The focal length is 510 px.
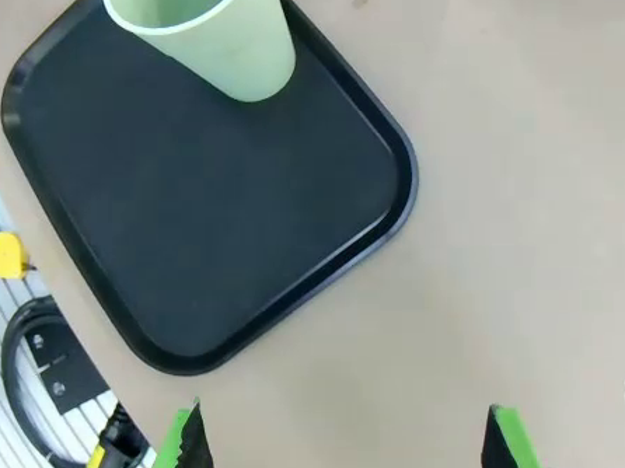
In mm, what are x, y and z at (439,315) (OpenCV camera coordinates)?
(92, 59, 357)

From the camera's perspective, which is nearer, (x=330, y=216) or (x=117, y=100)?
(x=330, y=216)

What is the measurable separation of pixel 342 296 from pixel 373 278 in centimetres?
2.6

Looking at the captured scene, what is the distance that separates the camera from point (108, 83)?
40.1 cm

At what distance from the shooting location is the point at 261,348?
0.374 metres

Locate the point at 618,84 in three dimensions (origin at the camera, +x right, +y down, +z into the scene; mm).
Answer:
(241, -125, 343)

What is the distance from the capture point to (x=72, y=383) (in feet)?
1.771

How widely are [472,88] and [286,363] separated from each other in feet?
0.819

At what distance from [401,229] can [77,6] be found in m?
0.350

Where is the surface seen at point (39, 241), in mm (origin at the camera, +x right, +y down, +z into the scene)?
(-241, 2, 407)

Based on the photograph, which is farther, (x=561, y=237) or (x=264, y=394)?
(x=264, y=394)

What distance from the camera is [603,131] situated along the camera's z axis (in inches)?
13.53

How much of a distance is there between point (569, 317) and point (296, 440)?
229mm

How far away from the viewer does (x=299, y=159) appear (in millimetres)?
373

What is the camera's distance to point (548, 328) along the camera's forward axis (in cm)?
34.4

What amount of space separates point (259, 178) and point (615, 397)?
325 millimetres

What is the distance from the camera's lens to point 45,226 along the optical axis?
1.331 ft

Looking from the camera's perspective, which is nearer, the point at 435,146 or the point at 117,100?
the point at 435,146

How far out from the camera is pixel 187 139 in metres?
0.388

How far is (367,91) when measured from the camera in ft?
1.171

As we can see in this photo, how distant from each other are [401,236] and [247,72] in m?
0.157
